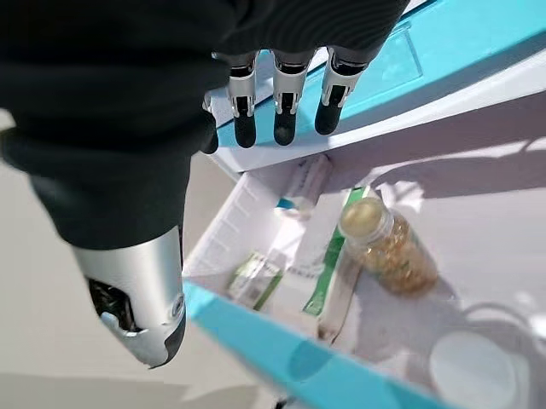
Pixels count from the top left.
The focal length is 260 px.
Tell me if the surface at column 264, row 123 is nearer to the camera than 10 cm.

nope

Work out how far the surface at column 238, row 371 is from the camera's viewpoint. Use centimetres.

The depth of the surface at column 238, row 371 is 72.8 cm.

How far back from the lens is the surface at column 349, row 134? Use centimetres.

Measured from the camera, the surface at column 349, row 134 is 23.6 cm away.

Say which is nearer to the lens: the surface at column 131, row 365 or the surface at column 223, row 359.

Of the surface at column 131, row 365 and the surface at column 223, row 359, the camera is closer to the surface at column 131, row 365.

